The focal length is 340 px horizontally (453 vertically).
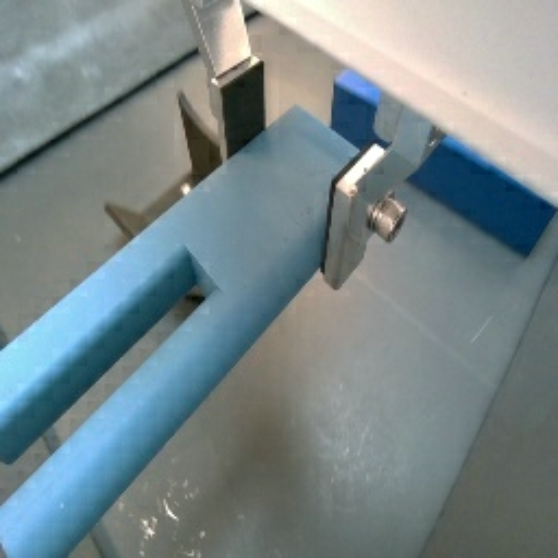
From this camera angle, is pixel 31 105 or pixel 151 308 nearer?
pixel 151 308

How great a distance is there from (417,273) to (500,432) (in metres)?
0.118

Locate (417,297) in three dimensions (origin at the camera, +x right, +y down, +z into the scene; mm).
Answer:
(127, 12, 296)

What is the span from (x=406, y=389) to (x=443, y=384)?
0.094 ft

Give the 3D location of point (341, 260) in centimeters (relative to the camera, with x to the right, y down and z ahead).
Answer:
(2.5, -0.5, 12.3)

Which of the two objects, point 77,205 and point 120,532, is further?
point 77,205

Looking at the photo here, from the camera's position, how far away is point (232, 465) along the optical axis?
0.781ft

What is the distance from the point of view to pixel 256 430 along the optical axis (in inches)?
9.79

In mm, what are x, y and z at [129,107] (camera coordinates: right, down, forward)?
(-192, -173, 455)

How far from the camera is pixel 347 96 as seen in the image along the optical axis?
36.9 centimetres

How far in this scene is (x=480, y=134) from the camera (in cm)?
6.6

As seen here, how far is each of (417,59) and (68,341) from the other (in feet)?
0.376

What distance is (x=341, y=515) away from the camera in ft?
0.724

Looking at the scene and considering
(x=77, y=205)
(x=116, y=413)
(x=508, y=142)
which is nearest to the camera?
(x=508, y=142)

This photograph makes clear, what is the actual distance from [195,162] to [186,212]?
25.1cm

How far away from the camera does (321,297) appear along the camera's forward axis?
300 mm

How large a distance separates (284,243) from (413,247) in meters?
0.238

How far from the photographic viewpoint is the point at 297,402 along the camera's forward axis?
0.257 metres

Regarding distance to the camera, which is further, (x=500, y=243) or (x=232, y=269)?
(x=500, y=243)

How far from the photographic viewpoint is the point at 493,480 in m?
0.205

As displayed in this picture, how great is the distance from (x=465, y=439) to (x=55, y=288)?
1.176ft

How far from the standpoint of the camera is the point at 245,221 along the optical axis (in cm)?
12.8

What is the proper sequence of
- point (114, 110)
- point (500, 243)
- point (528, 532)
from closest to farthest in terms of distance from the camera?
point (528, 532), point (500, 243), point (114, 110)
